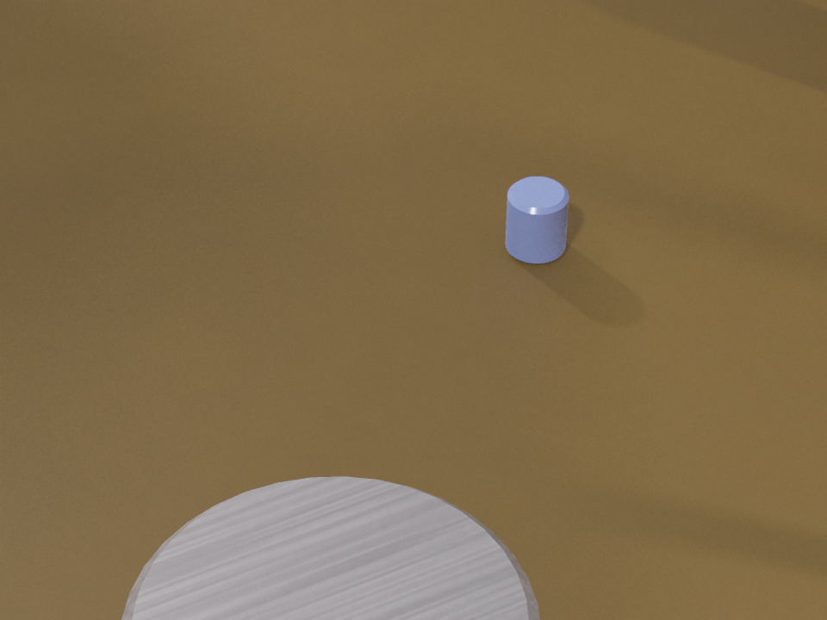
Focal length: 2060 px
[request] Range to the point at (370, 497), in cm?
[reply] 34.2 centimetres.
[request] The cylinder seen at (537, 220) — depth, in cm?
[reply] Maybe 60.5 centimetres.
[request] Is the point at (543, 246) or is the point at (297, 561) the farther one from the camera?
[reply] The farther one is the point at (543, 246).
[request] Compute the depth of the point at (133, 561) in camera coordinates. (Unit: cm)
[reply] Estimated at 52.6 centimetres.
[request] Quick check: how far is the cylinder seen at (537, 220) from the point at (370, 497), in cm?
[reply] Best guess: 27.3 centimetres.
[request] How far does the point at (238, 487) sit from the point at (543, 246), in cm?
[reply] I'd say 12.6 centimetres.
[request] Please give distance of the point at (133, 561) from the point at (101, 511). (Unit: cm)
[reply] Somewhere around 2.0 centimetres.
